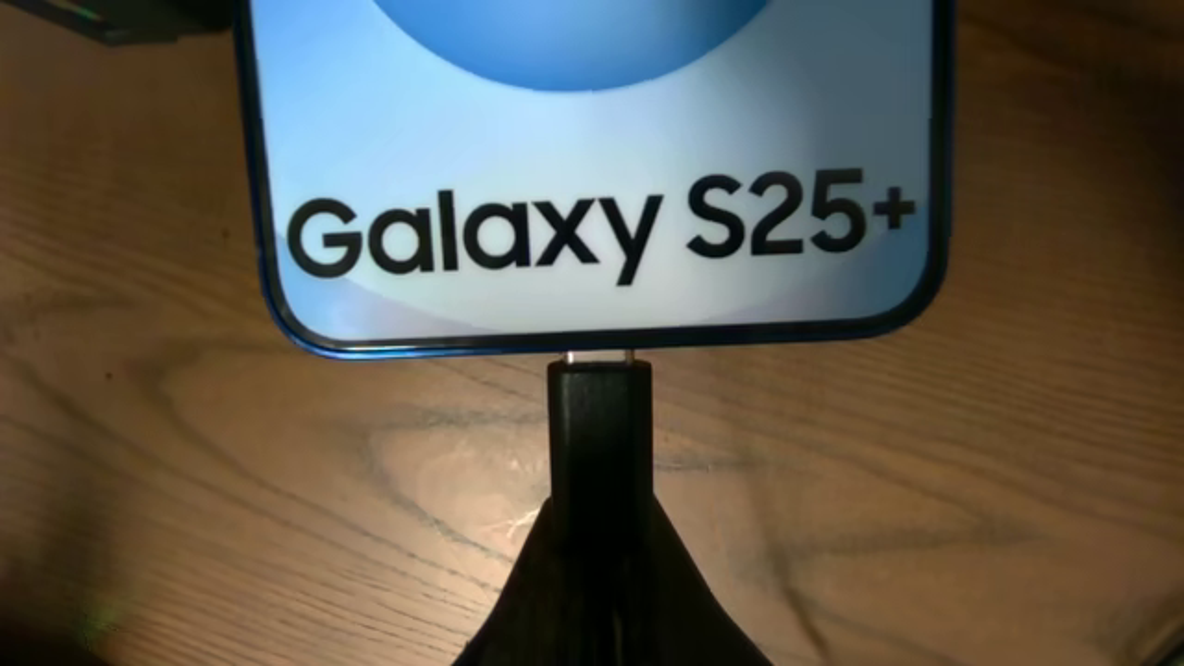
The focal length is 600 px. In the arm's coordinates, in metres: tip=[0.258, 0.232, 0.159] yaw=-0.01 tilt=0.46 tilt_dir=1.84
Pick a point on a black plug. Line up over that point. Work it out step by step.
Black plug: at (602, 417)
Going straight down, the gripper lands at: (640, 417)
Error right in the picture ≈ 0.006 m (as if seen from straight overhead; perspective puts the point's pixel left of the landing spot)
Error up in the picture ≈ 0.024 m
Picture right, in the arm's axes = (cos(yaw), sin(yaw)) = (cos(-0.01), sin(-0.01)) = (1.000, -0.010)
Picture up, in the arm's axes = (-sin(yaw), cos(yaw)) = (0.010, 1.000)
Move = error right · picture right + error up · picture up = 0.006 · (1.000, -0.010) + 0.024 · (0.010, 1.000) = (0.006, 0.024) m
New position = tip + move = (0.258, 0.232) + (0.006, 0.024) = (0.264, 0.256) m
Distance to move = √(0.006² + 0.024²) = 0.025 m
Lined up to begin with (within 0.02 m)? 0.025 ≥ 0.02, so no
